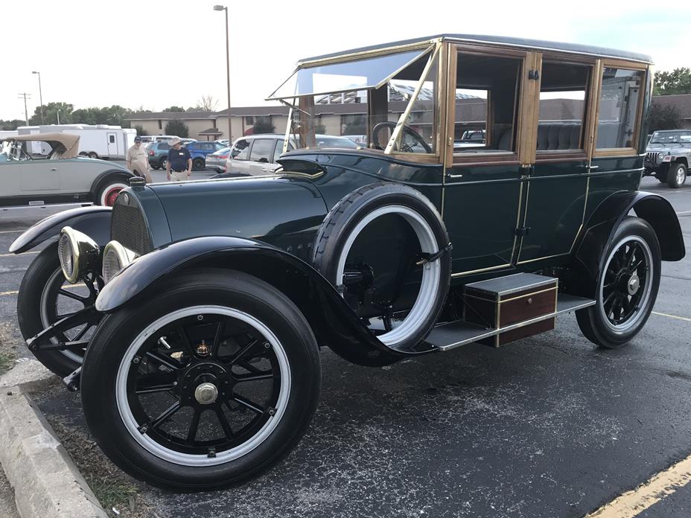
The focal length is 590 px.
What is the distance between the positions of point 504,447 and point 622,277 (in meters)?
2.10

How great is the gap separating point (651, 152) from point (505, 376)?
1796cm

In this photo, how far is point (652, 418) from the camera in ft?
11.3

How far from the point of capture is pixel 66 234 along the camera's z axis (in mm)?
3192

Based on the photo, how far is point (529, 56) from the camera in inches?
146

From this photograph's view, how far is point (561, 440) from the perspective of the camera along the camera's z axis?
3174 millimetres

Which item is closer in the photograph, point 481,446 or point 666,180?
point 481,446

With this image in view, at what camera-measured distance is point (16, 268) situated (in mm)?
7216

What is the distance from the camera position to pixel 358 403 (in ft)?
11.7

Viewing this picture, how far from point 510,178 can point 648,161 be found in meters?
18.0

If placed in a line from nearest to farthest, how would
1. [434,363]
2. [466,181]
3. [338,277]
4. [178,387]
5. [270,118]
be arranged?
1. [178,387]
2. [338,277]
3. [466,181]
4. [434,363]
5. [270,118]

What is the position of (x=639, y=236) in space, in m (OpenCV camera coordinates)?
(2.20, -0.17, 4.50)

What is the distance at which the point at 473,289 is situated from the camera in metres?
3.67

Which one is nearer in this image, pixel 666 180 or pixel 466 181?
pixel 466 181

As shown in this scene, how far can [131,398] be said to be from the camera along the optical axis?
2.45 metres

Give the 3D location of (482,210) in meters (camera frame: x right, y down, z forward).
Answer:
(0.86, -0.30, 3.72)

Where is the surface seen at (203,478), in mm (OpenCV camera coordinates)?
(-608, 940, 2516)

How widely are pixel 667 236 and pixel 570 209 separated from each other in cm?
120

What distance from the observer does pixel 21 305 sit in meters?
3.63

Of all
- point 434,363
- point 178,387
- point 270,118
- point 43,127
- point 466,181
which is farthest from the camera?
point 43,127

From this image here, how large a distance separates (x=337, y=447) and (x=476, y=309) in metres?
1.24

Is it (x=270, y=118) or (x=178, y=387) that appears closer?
(x=178, y=387)

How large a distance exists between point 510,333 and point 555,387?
0.55m
